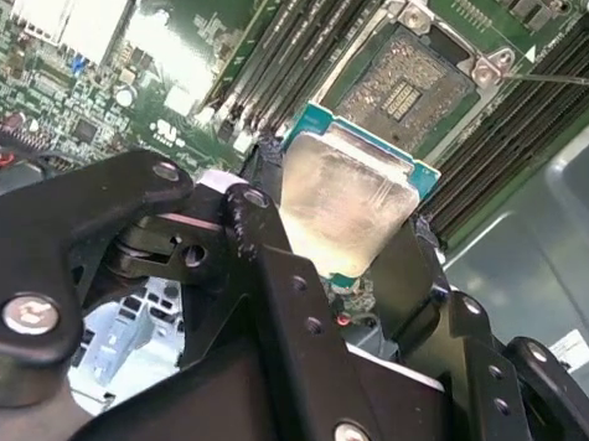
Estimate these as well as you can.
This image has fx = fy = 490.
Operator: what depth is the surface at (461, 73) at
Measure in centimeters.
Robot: approx. 24.6 centimeters
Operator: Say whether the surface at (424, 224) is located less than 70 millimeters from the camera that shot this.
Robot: no
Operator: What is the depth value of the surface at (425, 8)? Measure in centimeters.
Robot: approx. 23.0 centimeters
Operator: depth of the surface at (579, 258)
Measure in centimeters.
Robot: approx. 22.4 centimeters
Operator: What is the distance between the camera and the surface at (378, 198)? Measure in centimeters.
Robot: approx. 14.3 centimeters
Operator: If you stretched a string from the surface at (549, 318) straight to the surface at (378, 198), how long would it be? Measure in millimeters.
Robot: approx. 131 millimeters
